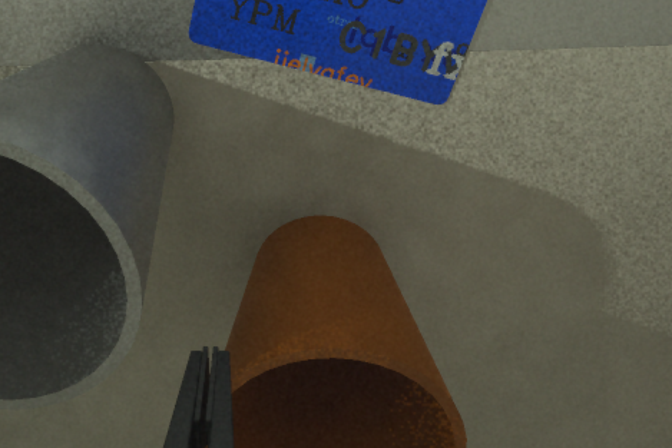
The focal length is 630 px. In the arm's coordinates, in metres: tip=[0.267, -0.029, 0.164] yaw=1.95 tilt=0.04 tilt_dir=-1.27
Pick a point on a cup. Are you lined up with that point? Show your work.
Cup: pixel (336, 402)
Where the gripper would land: (248, 146)
Error right in the picture ≈ 0.032 m
Error up in the picture ≈ -0.077 m
Picture right, in the arm's axes = (cos(yaw), sin(yaw)) = (cos(1.95), sin(1.95)) = (-0.370, 0.929)
Picture up, in the arm's axes = (-sin(yaw), cos(yaw)) = (-0.929, -0.370)
Move = error right · picture right + error up · picture up = 0.032 · (-0.370, 0.929) + (-0.077) · (-0.929, -0.370) = (0.060, 0.058) m
New position = tip + move = (0.267, -0.029) + (0.060, 0.058) = (0.327, 0.029) m
Distance to move = √(0.060² + 0.058²) = 0.083 m
Lined up (within 0.02 m)? 0.083 ≥ 0.02, so no
